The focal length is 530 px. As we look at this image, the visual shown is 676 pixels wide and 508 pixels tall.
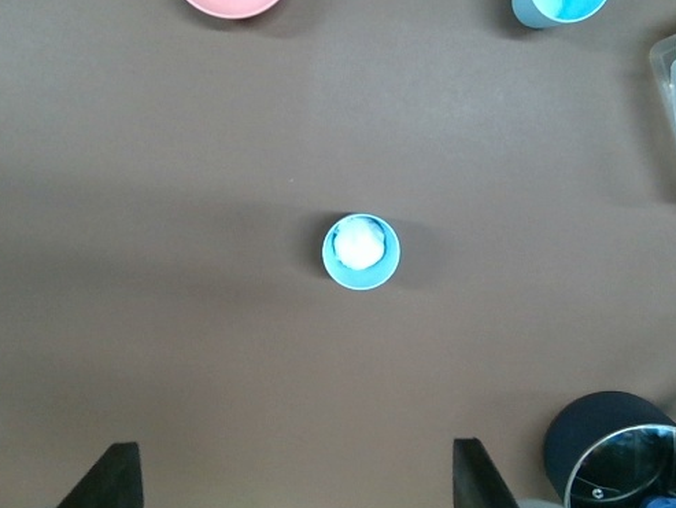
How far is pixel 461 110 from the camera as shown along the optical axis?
570mm

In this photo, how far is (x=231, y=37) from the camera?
1.829ft

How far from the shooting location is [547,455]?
63.9cm

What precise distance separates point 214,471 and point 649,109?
2.170ft

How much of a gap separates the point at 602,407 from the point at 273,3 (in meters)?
0.567

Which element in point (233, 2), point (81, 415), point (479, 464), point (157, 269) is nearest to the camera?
point (479, 464)

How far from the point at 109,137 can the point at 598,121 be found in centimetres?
53.4

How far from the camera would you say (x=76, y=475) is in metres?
0.675

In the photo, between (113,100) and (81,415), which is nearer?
(113,100)

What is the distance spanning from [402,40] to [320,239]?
0.756ft

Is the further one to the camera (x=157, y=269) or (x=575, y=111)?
(x=157, y=269)

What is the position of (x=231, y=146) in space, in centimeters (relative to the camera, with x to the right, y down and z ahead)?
(-11.8, -11.8, 58.2)

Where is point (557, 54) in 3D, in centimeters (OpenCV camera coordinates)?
(23.0, -21.0, 55.6)

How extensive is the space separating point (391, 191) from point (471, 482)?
0.480 m

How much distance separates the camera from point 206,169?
23.16 inches

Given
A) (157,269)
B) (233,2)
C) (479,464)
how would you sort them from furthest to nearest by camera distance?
(157,269) → (233,2) → (479,464)

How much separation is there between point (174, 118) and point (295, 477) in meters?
0.457

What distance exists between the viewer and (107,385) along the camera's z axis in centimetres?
64.7

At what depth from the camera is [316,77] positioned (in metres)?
0.565

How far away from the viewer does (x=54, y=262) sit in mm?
614

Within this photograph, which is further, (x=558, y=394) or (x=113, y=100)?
(x=558, y=394)

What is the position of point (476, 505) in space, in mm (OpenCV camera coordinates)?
(32, 59, 123)

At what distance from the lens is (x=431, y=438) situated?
65.6 cm
